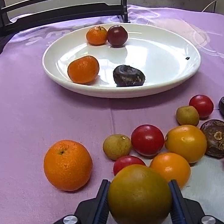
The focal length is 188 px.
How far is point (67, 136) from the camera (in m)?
0.200
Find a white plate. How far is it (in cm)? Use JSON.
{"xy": [166, 60], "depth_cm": 30.2}
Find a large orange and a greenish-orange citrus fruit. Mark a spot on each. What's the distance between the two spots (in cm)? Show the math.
Large orange: pixel (68, 166), depth ≈ 14.4 cm
Greenish-orange citrus fruit: pixel (140, 198), depth ≈ 9.4 cm
Gap in the image plane ≈ 5.8 cm
Depth gap = 14.4 - 9.4 = 5.0 cm
Total distance = sqrt(gap in the image plane^2 + depth gap^2) = sqrt(5.8^2 + 5.0^2) = 7.7 cm
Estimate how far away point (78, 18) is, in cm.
39.6
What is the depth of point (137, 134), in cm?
18.0
